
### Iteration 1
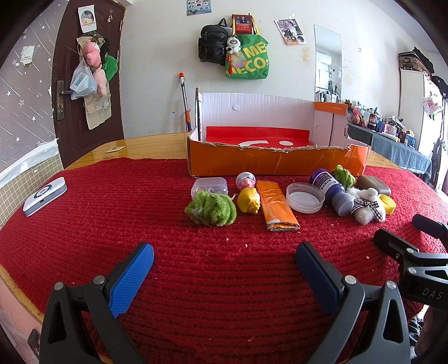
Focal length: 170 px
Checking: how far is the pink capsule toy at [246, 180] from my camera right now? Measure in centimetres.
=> Approx. 16.6 centimeters

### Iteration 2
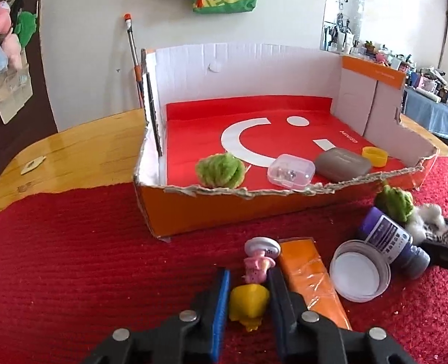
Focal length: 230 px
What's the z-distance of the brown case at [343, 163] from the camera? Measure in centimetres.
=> Approx. 16.8 centimeters
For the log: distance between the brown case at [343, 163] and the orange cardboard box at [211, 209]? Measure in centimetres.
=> Approx. 11.9 centimeters
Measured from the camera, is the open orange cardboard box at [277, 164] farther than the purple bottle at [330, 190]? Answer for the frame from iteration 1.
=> Yes
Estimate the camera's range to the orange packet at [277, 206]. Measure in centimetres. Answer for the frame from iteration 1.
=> Approx. 14.6 centimeters
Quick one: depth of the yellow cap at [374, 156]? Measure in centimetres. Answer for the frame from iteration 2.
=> Approx. 19.1 centimeters
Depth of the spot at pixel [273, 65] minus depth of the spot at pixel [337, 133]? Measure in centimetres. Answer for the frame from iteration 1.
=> Approx. 34.5 centimeters
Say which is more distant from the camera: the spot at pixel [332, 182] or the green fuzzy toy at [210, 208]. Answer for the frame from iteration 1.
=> The spot at pixel [332, 182]
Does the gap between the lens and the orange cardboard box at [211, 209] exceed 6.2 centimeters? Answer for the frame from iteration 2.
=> Yes
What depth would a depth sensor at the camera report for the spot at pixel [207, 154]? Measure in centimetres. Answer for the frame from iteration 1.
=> Approx. 18.3 centimeters
